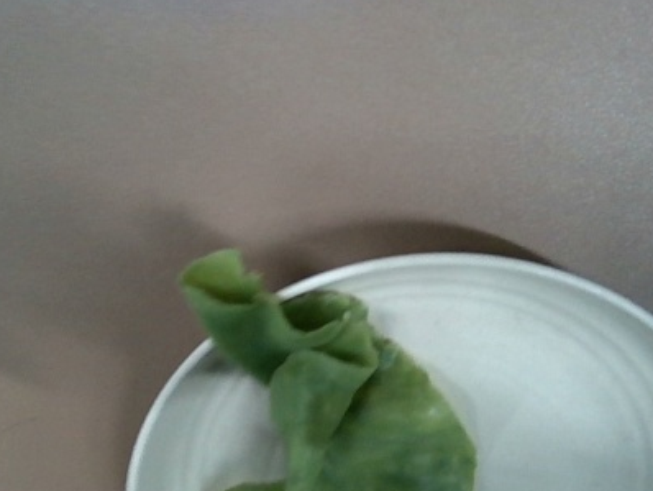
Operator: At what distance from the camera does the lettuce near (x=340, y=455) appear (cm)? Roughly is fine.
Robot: about 20 centimeters
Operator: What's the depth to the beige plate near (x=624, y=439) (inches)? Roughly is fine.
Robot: about 8 inches
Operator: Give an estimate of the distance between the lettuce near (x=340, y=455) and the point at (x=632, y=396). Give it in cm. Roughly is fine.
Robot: about 9 centimeters
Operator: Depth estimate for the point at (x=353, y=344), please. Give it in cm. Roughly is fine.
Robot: about 18 centimeters
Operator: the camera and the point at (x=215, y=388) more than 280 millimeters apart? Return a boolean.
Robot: false
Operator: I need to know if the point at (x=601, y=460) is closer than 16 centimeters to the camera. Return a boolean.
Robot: false
